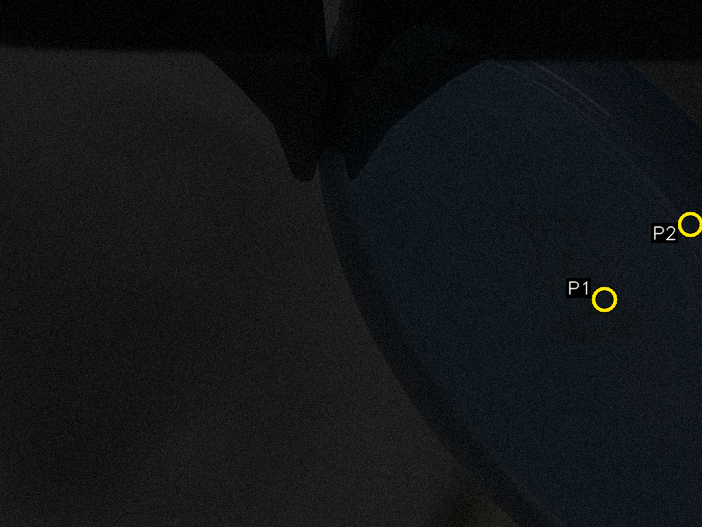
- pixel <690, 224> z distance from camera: 223 mm
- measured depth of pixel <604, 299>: 187 mm
